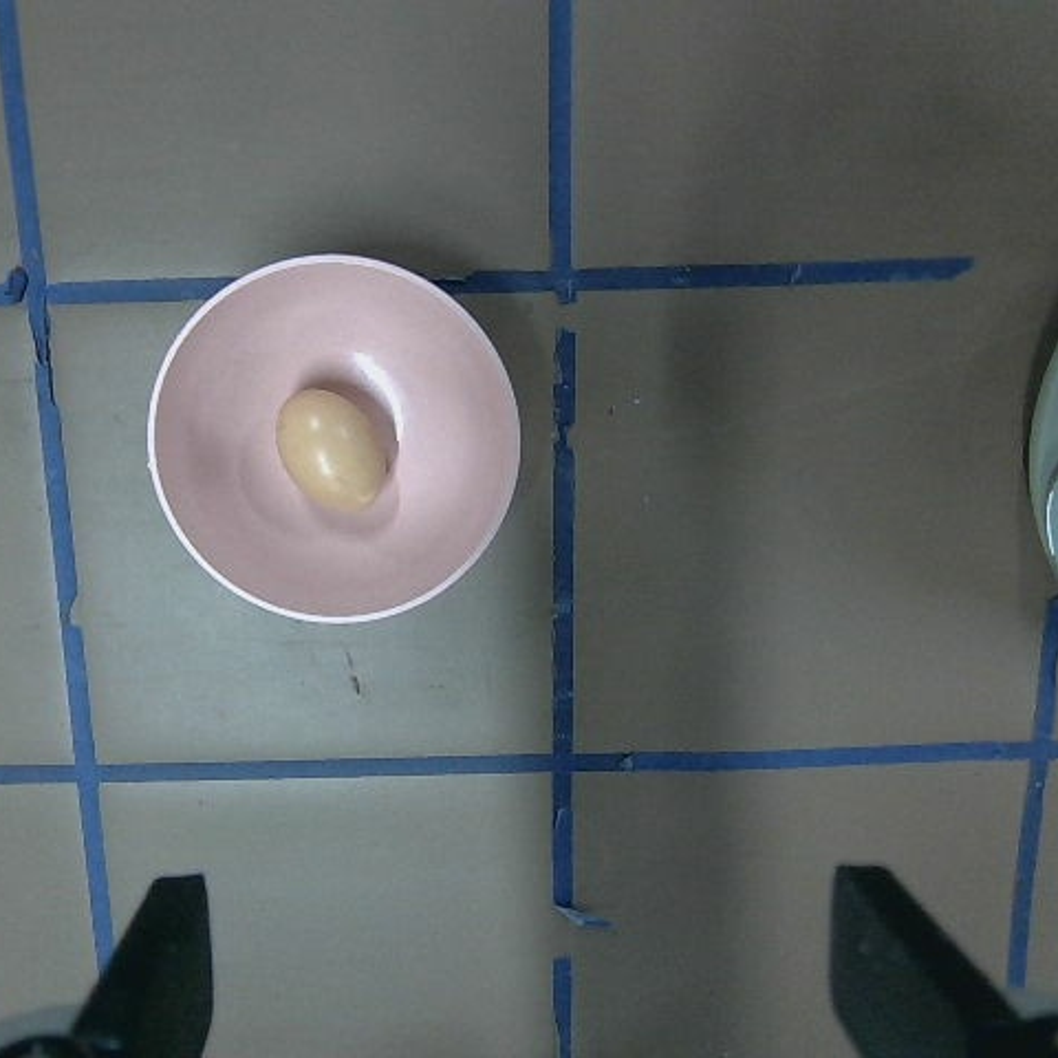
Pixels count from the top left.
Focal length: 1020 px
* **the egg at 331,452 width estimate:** 5.6 centimetres.
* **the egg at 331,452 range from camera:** 44.0 centimetres.
